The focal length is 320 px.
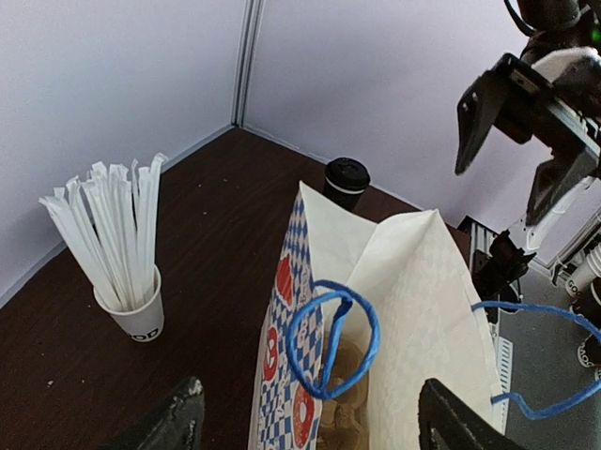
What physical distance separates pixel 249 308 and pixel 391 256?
0.263 m

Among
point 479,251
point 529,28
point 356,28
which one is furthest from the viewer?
point 479,251

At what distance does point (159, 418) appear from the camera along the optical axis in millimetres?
64

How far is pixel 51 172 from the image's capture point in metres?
0.402

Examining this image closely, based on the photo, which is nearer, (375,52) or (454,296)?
(454,296)

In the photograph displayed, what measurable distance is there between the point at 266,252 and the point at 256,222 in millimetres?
76

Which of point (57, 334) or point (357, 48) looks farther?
point (357, 48)

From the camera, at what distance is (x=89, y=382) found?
12.98 inches

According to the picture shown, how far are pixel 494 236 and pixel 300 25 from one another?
734mm

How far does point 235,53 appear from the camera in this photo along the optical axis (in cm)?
72.1

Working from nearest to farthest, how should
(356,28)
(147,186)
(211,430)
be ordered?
(147,186)
(211,430)
(356,28)

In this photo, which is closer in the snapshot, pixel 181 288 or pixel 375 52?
pixel 181 288

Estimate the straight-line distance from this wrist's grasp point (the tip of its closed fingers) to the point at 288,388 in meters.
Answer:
0.126

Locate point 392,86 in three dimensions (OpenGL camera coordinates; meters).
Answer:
(0.192, 0.343, -0.660)

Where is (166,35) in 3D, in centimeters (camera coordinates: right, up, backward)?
(-27.9, 39.1, -49.2)

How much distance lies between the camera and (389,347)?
33.0cm

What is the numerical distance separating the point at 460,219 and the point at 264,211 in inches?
20.53

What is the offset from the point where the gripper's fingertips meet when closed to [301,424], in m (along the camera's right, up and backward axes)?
(-0.005, -0.061, -0.074)

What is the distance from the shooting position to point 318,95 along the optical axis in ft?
2.454

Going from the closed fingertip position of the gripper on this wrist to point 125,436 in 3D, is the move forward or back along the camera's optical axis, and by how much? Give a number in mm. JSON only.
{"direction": "back", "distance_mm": 38}

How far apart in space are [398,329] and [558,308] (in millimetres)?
623

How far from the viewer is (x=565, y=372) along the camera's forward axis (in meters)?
0.489

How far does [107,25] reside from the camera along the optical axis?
1.194ft

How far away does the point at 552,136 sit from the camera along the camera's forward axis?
0.195 m

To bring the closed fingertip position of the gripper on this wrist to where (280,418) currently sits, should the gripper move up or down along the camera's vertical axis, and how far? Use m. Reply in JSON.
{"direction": "down", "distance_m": 0.081}

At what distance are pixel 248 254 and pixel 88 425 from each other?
381mm

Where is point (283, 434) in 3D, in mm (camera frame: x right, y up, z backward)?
(-18, -139, -190)
